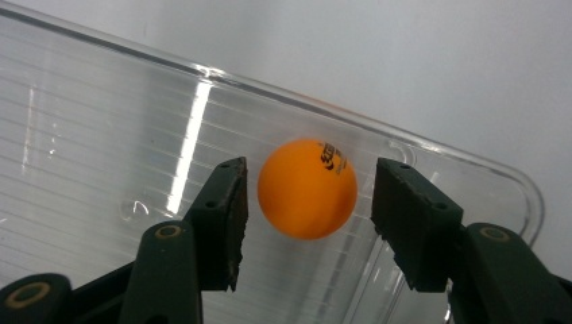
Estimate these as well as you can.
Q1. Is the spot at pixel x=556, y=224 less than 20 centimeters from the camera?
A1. yes

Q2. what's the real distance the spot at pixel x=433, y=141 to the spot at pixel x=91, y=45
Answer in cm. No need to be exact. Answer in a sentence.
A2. The direct distance between the spot at pixel x=433, y=141 and the spot at pixel x=91, y=45 works out to 18 centimeters.

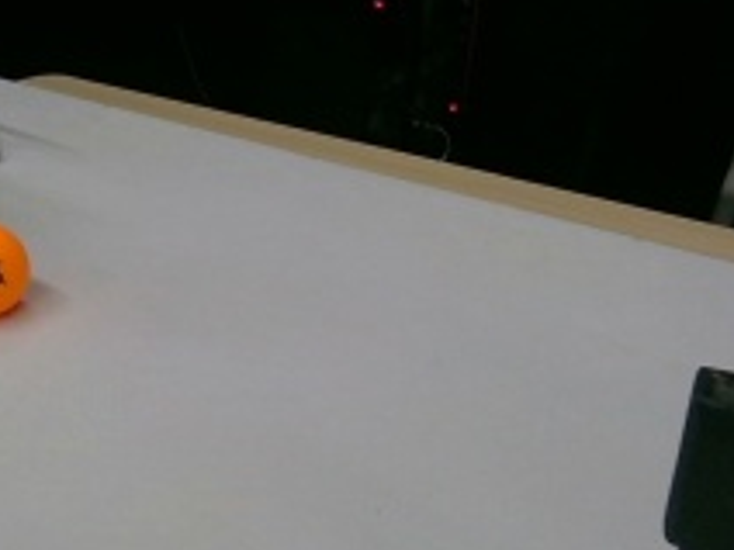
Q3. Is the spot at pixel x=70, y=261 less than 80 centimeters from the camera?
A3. yes

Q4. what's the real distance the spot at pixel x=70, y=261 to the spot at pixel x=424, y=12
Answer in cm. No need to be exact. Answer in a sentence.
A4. The direct distance between the spot at pixel x=70, y=261 and the spot at pixel x=424, y=12 works out to 150 centimeters.

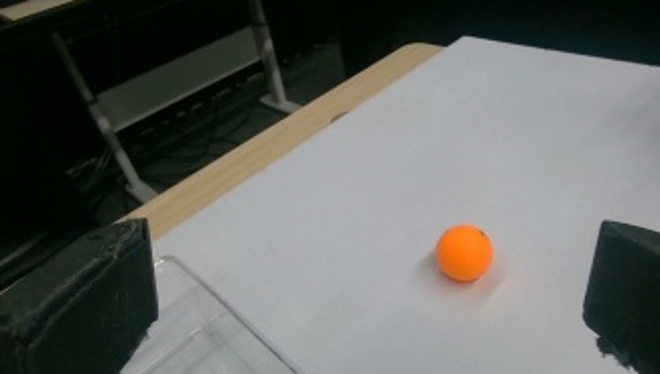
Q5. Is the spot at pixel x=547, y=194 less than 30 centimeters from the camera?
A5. no

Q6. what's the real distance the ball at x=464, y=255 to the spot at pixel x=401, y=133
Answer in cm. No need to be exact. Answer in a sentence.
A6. The direct distance between the ball at x=464, y=255 and the spot at pixel x=401, y=133 works out to 23 centimeters.

